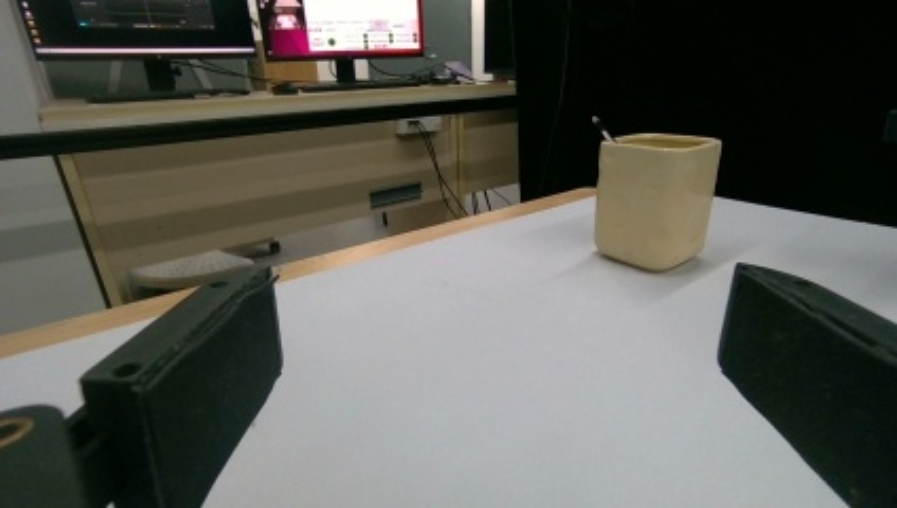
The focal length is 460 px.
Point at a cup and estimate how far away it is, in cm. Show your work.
Position in the image: (654, 197)
Edges: (597, 189), (710, 209)
Size in the image = √((710 - 597)² + (209 - 189)²) = 115 px
True size ≈ 9.8 cm
Depth = focal length × true size / size in the image = 460 × 9.8 / 115 = 39.2 cm
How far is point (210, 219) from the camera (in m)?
1.311
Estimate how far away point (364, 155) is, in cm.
151.6
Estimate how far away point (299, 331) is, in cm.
33.9
